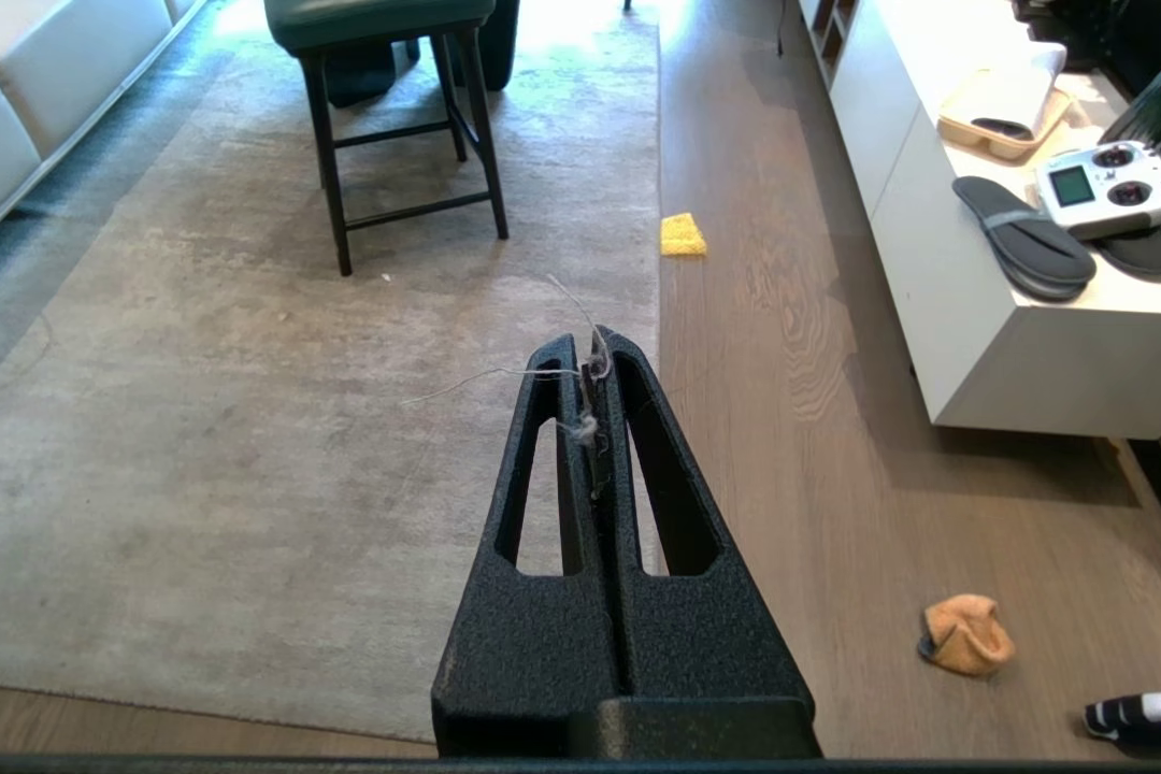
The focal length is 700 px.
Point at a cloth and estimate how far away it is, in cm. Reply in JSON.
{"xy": [965, 635], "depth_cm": 105.5}
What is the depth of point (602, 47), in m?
2.380
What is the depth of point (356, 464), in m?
1.342
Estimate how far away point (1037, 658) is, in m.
1.079
